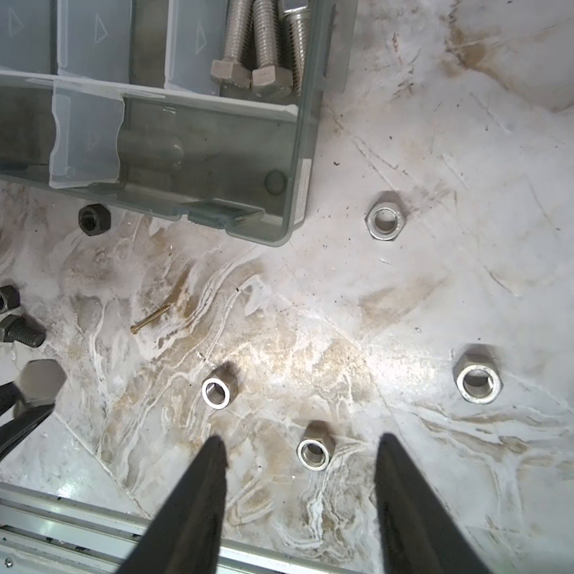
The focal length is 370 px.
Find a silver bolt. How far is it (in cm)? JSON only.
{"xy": [231, 72], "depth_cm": 21.3}
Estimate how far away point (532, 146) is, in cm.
19.8
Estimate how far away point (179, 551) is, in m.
0.061
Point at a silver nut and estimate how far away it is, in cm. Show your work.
Pixel: (315, 451)
Edge pixels: (306, 468), (327, 427)
Apparent span = sqrt((327 - 306)^2 + (468 - 427)^2) = 46 px
Physical span: about 3.2 cm
Distance from the camera = focal length * physical span / apparent span = 370 * 3.2 / 46 = 25.7 cm
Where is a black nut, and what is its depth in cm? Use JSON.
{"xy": [93, 217], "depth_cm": 28.8}
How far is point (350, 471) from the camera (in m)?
0.261
